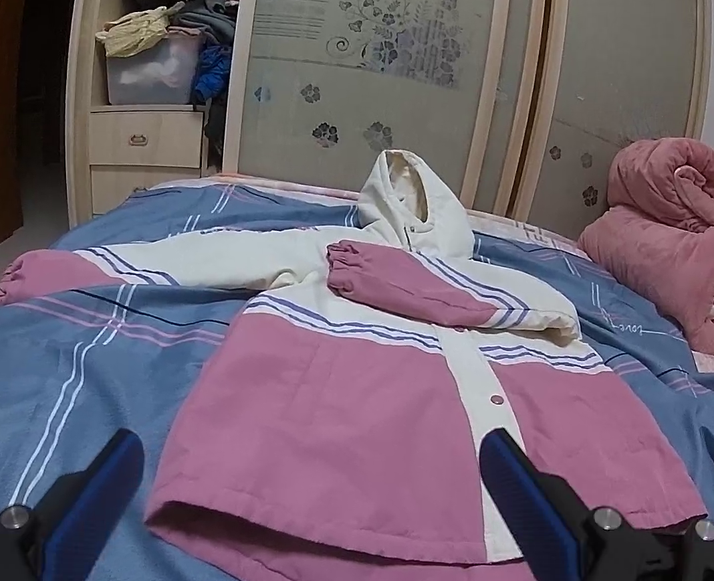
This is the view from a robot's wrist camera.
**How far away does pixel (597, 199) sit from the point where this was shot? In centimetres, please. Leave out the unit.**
133.1

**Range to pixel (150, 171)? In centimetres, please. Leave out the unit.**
122.4

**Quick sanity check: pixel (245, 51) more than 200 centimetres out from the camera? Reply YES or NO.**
NO.

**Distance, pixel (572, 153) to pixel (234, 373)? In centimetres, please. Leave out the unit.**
138.0

